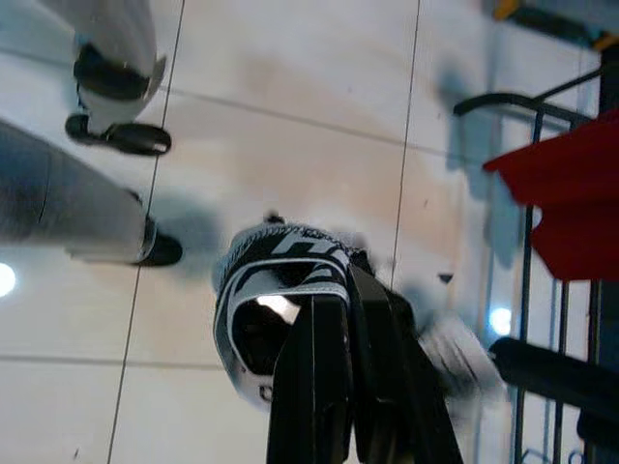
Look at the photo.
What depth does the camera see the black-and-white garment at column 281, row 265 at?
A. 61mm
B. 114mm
B. 114mm
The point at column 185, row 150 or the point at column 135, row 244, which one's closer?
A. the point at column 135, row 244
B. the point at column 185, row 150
A. the point at column 135, row 244
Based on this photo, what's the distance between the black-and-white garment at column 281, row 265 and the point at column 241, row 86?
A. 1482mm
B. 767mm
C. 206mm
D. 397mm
B. 767mm
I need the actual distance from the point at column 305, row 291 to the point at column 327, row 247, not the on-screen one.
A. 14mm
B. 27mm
B. 27mm
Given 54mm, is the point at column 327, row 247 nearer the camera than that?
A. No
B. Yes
A. No
